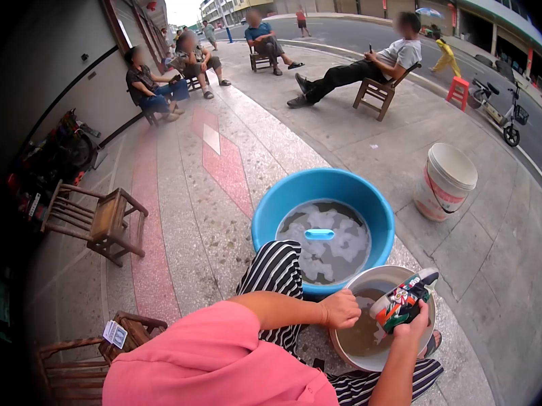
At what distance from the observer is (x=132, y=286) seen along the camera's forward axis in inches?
37.97

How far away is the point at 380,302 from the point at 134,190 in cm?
183.8

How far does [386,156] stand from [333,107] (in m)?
0.801

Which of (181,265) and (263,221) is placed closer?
(263,221)

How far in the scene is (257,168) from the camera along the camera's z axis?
1.303m

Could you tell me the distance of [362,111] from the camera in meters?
1.679

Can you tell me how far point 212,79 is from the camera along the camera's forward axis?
2.686m

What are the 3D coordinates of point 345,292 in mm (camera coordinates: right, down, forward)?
(179, 215, 448)

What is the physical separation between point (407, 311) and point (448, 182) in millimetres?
687

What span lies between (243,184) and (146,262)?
77.2 centimetres

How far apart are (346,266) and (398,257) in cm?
26.0

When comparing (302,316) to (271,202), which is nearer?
(302,316)

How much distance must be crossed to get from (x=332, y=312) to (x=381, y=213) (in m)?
0.502

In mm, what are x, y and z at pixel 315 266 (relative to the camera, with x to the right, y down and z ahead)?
(183, 264, 829)

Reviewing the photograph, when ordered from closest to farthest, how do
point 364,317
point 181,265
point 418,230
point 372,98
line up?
point 364,317, point 418,230, point 181,265, point 372,98

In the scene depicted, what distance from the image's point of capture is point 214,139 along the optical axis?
5.316 feet

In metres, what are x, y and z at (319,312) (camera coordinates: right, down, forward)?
(0.109, 0.248, 0.414)

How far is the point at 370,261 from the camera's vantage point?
76.5 centimetres

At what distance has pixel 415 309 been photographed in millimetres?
337

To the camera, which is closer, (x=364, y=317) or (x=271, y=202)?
(x=364, y=317)

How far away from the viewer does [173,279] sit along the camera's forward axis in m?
0.951

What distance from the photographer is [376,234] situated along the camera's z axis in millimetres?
785

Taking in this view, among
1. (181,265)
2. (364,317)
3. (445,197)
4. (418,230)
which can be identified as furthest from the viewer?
(181,265)
